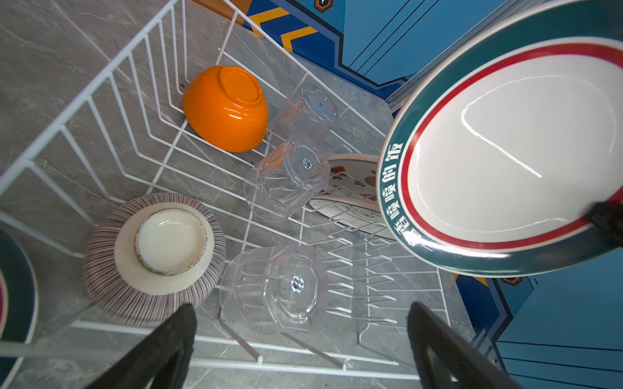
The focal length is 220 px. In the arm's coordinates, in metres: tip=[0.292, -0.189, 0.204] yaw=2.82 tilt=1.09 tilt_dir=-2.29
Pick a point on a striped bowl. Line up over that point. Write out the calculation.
Striped bowl: at (154, 256)
Going straight down, the gripper lands at: (192, 318)
Gap right in the picture ≈ -0.053 m
Gap up in the picture ≈ 0.038 m
Picture right, in the arm's axes = (cos(yaw), sin(yaw)) = (cos(2.82), sin(2.82)) = (-0.949, 0.316)
Picture up, in the arm's axes = (-sin(yaw), cos(yaw)) = (-0.316, -0.949)
Move = gap right × picture right + gap up × picture up = -0.053 × (-0.949, 0.316) + 0.038 × (-0.316, -0.949) = (0.038, -0.053) m
New position = tip + move = (0.292, -0.189) + (0.038, -0.053) = (0.330, -0.242) m
Distance to move = √(0.038² + (-0.053)²) = 0.065 m
Lined up before moving (within 0.02 m)? 0.065 ≥ 0.02, so no
